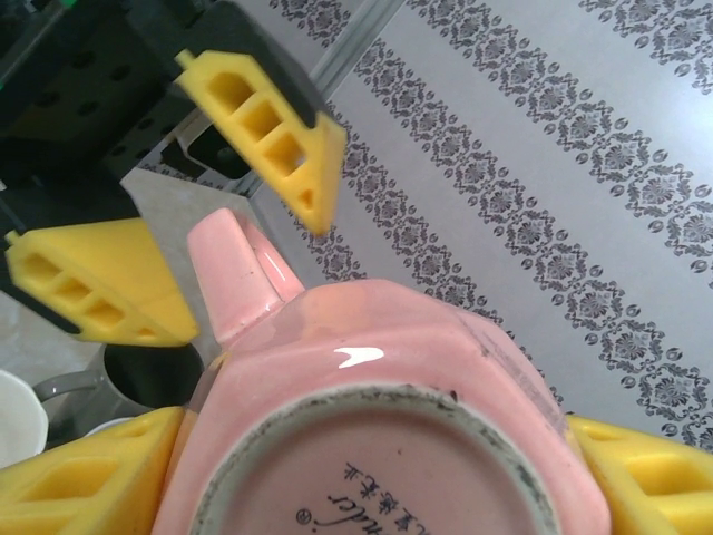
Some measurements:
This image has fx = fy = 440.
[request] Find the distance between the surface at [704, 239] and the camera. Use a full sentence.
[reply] In this image, the depth of the surface at [704, 239] is roughly 46.9 cm.
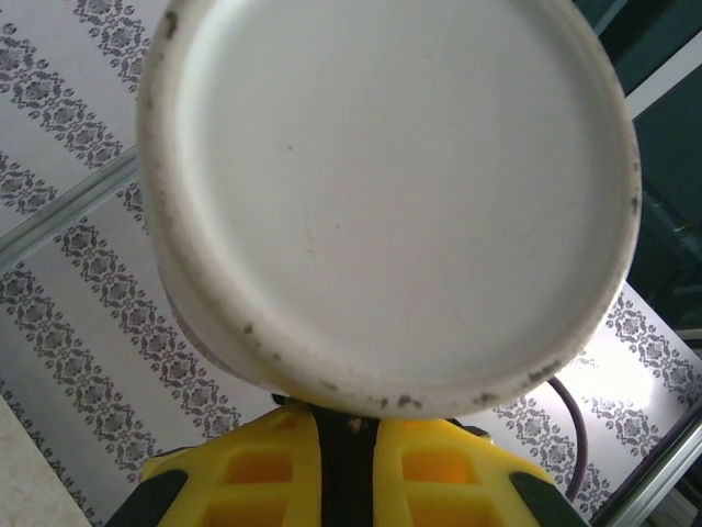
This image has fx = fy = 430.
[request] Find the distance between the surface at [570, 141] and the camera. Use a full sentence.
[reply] In this image, the depth of the surface at [570, 141] is roughly 6.6 cm.
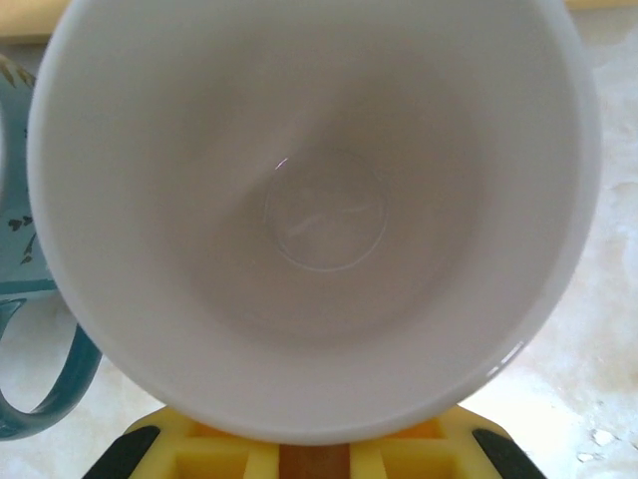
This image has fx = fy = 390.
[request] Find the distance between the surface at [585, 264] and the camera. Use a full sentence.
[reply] In this image, the depth of the surface at [585, 264] is roughly 17.1 cm.
